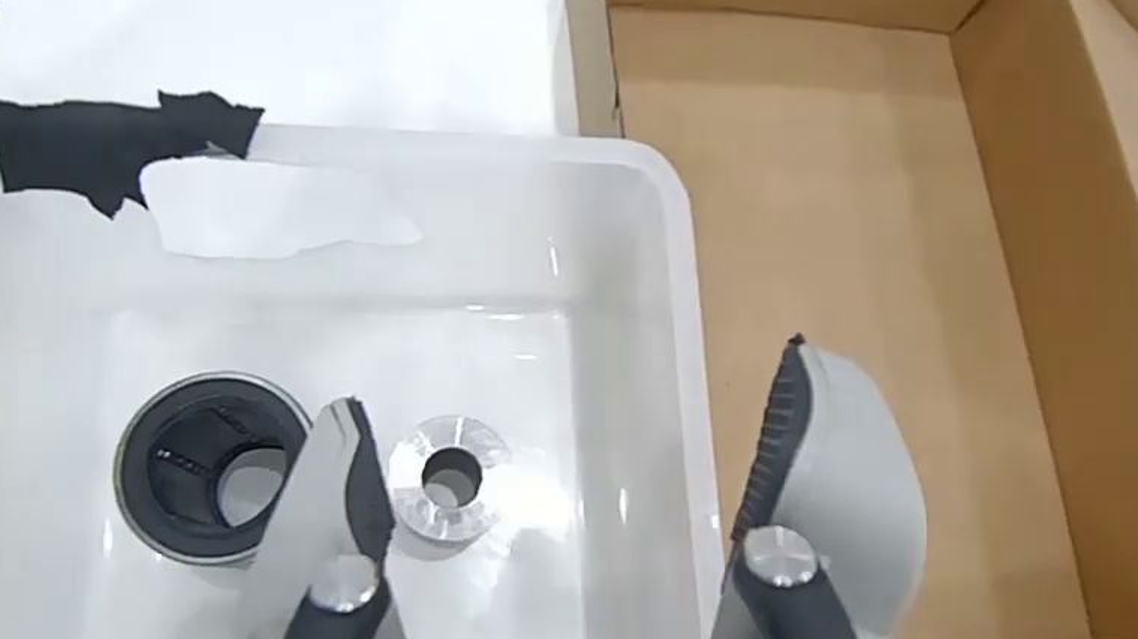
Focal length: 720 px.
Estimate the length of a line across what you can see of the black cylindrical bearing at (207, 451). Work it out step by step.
True size ≈ 5.0 cm
Opposite edges: (161, 554), (242, 375)
Size in the image = sqrt((242 - 161)^2 + (554 - 375)^2) = 196 px
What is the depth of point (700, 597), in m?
0.178
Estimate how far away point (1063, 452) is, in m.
0.310
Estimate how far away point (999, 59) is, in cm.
33.8
